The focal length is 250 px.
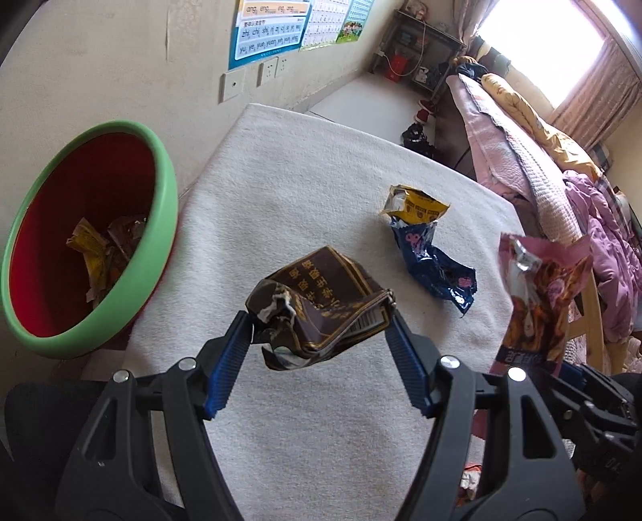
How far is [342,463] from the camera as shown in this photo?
0.134 meters

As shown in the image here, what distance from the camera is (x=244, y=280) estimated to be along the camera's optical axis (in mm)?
186

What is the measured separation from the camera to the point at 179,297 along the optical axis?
16.1 centimetres

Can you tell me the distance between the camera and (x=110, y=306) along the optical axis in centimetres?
11.8

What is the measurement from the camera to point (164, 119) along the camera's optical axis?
391 mm

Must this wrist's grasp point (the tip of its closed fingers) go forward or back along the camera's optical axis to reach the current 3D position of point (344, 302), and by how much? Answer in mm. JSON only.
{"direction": "back", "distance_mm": 25}

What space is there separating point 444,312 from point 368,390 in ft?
0.374

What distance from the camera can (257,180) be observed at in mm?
240

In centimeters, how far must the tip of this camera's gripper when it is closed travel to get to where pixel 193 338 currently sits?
9.5

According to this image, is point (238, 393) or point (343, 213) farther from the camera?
point (343, 213)

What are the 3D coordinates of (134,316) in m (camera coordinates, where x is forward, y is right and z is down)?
(0.140, -0.136, 0.047)

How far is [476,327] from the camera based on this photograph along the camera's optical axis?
0.224 meters

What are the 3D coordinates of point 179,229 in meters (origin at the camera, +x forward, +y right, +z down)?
(0.184, -0.118, -0.019)

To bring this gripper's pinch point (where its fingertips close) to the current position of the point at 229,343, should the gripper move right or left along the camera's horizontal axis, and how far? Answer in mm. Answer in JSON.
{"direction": "left", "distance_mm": 35}

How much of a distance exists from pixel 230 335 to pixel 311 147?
25.4 centimetres

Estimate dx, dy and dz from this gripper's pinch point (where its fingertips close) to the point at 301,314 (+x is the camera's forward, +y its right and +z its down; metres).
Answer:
(-0.035, -0.007, -0.010)

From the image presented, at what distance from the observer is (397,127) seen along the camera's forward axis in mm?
1320

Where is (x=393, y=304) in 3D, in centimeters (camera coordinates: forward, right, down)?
(10.5, 3.3, 2.3)

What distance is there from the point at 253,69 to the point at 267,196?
23.35 inches

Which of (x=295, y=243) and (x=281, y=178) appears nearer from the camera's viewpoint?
(x=295, y=243)

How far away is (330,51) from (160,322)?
1.292m

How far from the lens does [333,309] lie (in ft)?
0.336

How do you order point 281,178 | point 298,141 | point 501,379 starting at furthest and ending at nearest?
point 298,141
point 281,178
point 501,379

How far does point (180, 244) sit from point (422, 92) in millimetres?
2524

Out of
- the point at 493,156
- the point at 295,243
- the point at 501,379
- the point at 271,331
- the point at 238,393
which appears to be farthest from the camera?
the point at 493,156

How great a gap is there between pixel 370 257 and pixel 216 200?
0.154 meters
